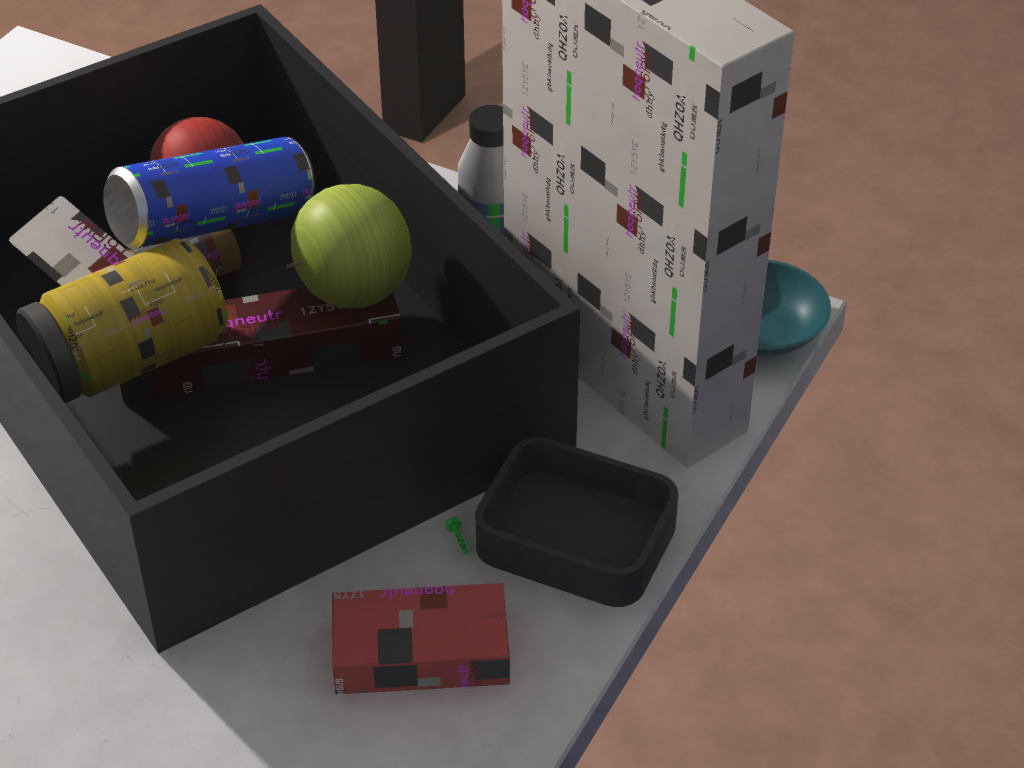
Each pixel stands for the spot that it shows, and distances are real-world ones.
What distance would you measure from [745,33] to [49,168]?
564 millimetres

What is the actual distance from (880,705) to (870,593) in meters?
0.163

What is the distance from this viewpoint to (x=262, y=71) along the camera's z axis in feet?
4.709

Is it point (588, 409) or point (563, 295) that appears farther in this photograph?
point (588, 409)

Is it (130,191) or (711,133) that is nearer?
(711,133)

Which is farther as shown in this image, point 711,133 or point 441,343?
point 441,343

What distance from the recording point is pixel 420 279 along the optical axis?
1.340 meters

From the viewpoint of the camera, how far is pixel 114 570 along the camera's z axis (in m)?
1.144

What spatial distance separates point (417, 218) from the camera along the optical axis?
130.2 cm

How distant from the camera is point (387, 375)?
129.7cm

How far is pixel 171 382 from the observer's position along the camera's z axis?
1.275 m

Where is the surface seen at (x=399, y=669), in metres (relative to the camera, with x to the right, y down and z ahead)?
(-0.064, 0.162, 1.099)

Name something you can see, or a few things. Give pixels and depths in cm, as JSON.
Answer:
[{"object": "box", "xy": [277, 343], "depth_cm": 127.4}]

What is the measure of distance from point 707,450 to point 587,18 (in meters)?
0.298

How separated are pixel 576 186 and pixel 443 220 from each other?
4.52 inches

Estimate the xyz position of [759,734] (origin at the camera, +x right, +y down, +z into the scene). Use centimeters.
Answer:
(27.6, 39.0, 215.6)

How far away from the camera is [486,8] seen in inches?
125.86

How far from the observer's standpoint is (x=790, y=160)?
290.1 centimetres
